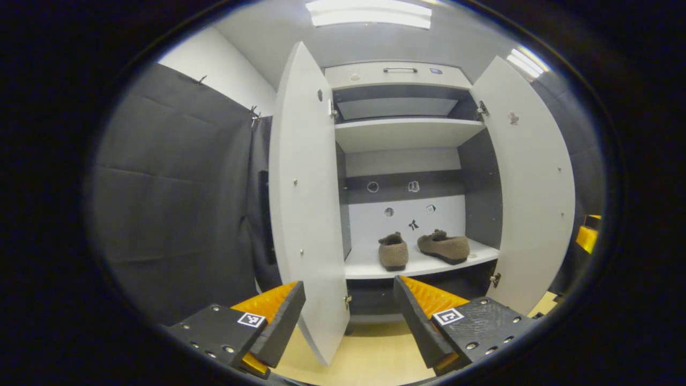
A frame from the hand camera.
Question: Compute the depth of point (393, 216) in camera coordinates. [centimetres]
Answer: Point (393, 216) sits about 65.7 centimetres away.

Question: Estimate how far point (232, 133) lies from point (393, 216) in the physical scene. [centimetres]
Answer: approx 120.1 centimetres

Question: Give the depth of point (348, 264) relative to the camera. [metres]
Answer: About 0.513 metres from the camera.

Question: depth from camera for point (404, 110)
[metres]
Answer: I'd estimate 0.606 metres.

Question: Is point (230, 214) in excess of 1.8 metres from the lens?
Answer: no

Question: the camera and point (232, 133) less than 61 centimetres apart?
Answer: no

